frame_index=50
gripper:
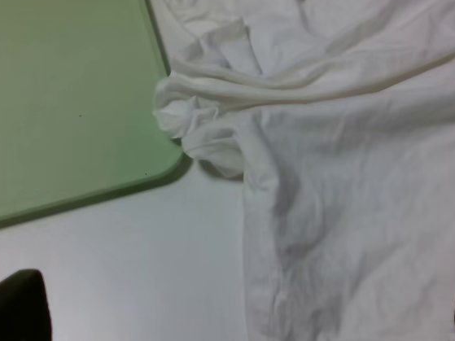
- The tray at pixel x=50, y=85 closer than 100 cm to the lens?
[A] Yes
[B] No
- A
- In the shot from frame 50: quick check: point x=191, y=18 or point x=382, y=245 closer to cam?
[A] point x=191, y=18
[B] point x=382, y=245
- B
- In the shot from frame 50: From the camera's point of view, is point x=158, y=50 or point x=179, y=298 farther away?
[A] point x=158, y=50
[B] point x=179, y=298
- A
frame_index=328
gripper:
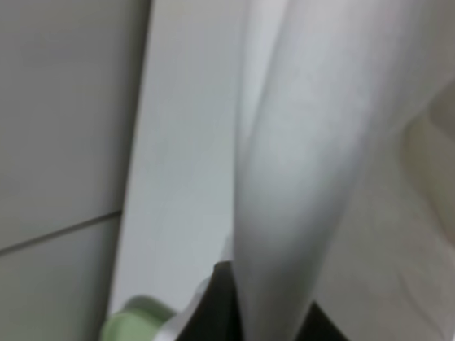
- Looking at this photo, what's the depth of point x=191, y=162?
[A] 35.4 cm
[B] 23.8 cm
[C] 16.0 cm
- A
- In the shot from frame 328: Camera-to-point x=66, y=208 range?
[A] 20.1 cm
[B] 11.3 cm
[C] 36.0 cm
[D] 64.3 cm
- C
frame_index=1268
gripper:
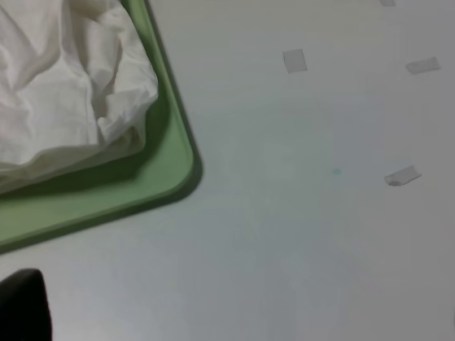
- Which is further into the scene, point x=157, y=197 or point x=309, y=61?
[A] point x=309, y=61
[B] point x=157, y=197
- A
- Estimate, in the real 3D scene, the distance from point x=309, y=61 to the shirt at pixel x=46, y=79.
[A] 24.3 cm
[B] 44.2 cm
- A
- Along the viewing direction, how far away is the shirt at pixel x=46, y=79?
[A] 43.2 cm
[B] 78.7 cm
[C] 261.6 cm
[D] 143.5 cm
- A
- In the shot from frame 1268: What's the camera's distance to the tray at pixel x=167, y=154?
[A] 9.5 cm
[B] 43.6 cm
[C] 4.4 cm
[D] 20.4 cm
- B
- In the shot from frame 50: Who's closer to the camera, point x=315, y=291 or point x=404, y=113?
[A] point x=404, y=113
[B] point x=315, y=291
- B
